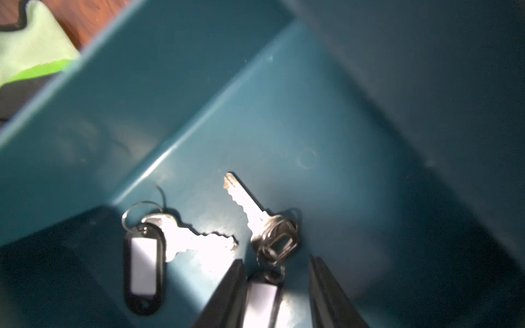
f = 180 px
Which direction, left or right, aligns the end effector with the open teal drawer at (199, 93)?
Answer: The open teal drawer at (199, 93) is positioned to the gripper's left.
Along the gripper's pointing direction, would the open teal drawer at (199, 93) lie beyond a 2 cm advance? (yes/no)
Answer: yes
wrist cam: the open teal drawer at (199, 93) above or below the jaws' center line, how far
Answer: In the eye-in-hand camera, the up/down gap between the gripper's aim and the open teal drawer at (199, 93) is 7.6 cm up.
